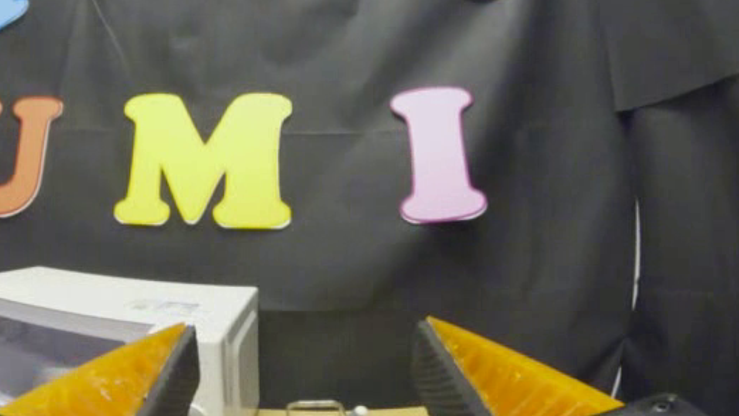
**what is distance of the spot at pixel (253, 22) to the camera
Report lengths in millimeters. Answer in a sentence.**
In camera coordinates, the spot at pixel (253, 22) has a depth of 850mm.

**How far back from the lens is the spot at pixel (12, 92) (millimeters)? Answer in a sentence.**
The spot at pixel (12, 92) has a depth from the camera of 736mm.

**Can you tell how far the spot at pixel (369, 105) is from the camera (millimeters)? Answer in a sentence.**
The estimated depth of the spot at pixel (369, 105) from the camera is 872mm.

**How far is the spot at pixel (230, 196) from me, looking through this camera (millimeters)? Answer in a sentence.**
The z-distance from the camera to the spot at pixel (230, 196) is 827mm.

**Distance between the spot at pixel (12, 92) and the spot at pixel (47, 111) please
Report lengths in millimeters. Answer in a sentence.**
A straight line from the spot at pixel (12, 92) to the spot at pixel (47, 111) would be 118mm long.

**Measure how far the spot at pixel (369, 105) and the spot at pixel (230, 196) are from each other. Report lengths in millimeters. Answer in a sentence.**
The spot at pixel (369, 105) and the spot at pixel (230, 196) sit about 337mm from each other.

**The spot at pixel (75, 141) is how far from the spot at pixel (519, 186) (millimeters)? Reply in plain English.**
Straight-line distance, the spot at pixel (519, 186) to the spot at pixel (75, 141): 912mm.

